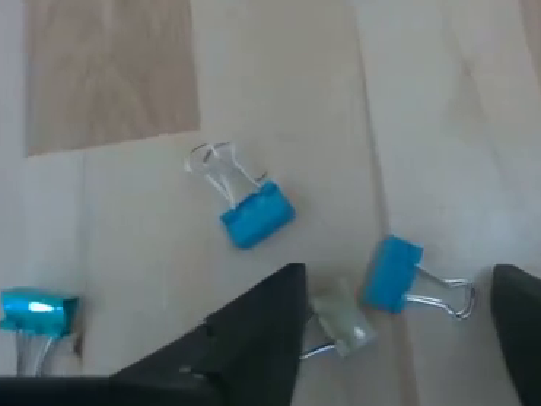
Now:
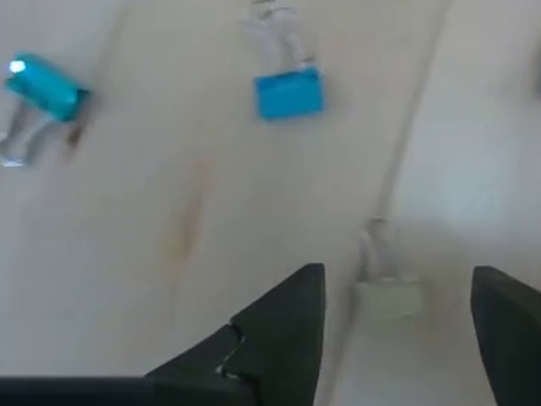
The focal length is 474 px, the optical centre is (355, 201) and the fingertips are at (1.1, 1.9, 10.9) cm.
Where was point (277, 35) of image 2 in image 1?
[225, 169]
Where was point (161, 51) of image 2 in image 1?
[128, 231]
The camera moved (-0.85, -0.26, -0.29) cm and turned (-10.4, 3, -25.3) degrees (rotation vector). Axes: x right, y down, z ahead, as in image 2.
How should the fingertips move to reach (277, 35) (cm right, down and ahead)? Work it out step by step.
Same point in image 1: (225, 169)
Lens distortion: small
With the camera's turn undone = (225, 169) rotated by (10.4, -3, 25.3) degrees = (240, 20)
Shift in x = 240 - 277 = -37 px
Pixels from centre = 240 - 355 = -115 px
Depth = (focal length * move right - pixels from centre * move ahead) / shift = (474 * (-0.85) - (-115) * (-0.29)) / (-37) = (-402.9 - 33.35) / (-37) = -436.25 / (-37) = 11.8 cm
Right of the camera = (x - centre x) * depth / focal length = (277 - 355) * 11.8 / 474 = -1.9 cm
Down from the camera = (y - centre y) * depth / focal length = (35 - 201) * 11.8 / 474 = -4.1 cm
Offset = (right, down, depth) - fingertips = (-1.9, -4.1, 11.8) - (1.1, 1.9, 10.9) = (-3.0, -6.0, 0.9) cm
Between the fingers? no
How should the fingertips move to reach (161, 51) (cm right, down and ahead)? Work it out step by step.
Same point in image 1: (128, 231)
Lens distortion: small
With the camera's turn undone = (128, 231) rotated by (10.4, -3, 25.3) degrees = (120, 36)
Shift in x = 120 - 161 = -41 px
Pixels from centre = 120 - 355 = -235 px
Depth = (focal length * move right - pixels from centre * move ahead) / shift = (474 * (-0.85) - (-235) * (-0.29)) / (-41) = (-402.9 - 68.15) / (-41) = -471.05 / (-41) = 11.5 cm
Right of the camera = (x - centre x) * depth / focal length = (161 - 355) * 11.5 / 474 = -4.7 cm
Down from the camera = (y - centre y) * depth / focal length = (51 - 201) * 11.5 / 474 = -3.6 cm
Offset = (right, down, depth) - fingertips = (-4.7, -3.6, 11.5) - (1.1, 1.9, 10.9) = (-5.8, -5.5, 0.6) cm
Between the fingers? no
